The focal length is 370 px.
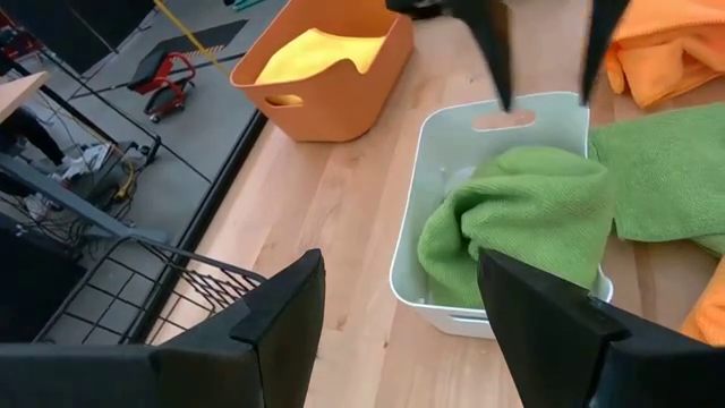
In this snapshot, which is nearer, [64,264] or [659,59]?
[659,59]

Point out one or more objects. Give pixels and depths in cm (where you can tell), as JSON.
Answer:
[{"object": "orange tub", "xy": [329, 68], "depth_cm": 41.0}, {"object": "tray", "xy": [510, 119]}]

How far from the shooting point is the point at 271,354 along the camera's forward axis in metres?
0.067

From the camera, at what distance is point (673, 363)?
0.045m

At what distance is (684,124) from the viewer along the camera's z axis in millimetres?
321

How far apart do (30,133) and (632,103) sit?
3.997 m

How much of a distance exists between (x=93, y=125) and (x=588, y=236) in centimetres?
383.3

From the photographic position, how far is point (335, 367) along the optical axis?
33.1cm

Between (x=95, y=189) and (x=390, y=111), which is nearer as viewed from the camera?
(x=390, y=111)

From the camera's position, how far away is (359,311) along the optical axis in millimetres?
355

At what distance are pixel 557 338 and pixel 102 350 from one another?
70mm

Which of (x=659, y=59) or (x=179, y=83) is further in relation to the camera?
(x=179, y=83)

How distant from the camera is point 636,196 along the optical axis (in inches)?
11.66

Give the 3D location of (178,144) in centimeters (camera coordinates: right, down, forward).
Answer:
(-151.4, -51.6, 295.9)

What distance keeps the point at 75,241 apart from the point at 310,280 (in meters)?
3.103

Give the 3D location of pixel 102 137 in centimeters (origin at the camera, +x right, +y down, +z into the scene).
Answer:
(-220.6, -59.2, 305.2)

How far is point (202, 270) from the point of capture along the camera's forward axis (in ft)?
1.559

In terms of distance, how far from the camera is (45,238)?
87.85 inches
